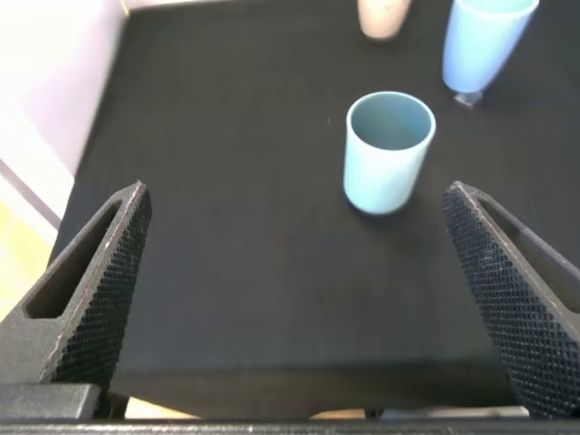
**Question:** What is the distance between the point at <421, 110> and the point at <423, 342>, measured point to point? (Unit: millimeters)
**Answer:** Approximately 193 mm

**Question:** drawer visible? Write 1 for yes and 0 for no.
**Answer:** 0

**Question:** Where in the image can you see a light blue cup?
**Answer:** <482, 45>

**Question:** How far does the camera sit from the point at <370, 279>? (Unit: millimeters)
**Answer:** Approximately 356 mm

